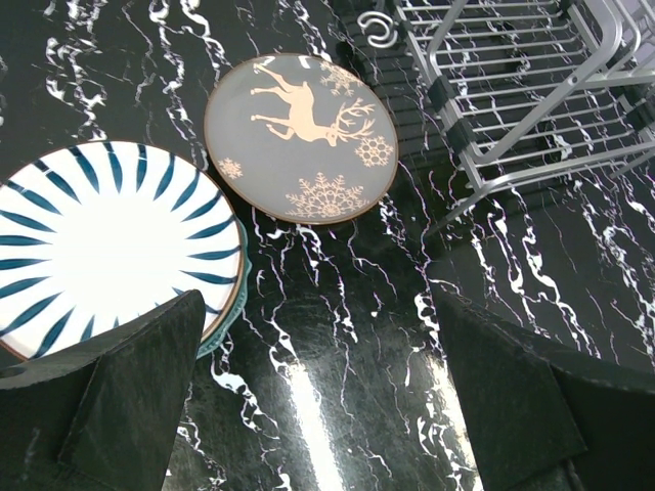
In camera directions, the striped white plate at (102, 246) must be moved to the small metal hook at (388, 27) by 260 mm right, 256 mm up and 128 mm forward.
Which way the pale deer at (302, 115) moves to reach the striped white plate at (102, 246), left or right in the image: left.
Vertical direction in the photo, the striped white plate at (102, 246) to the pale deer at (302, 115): up.
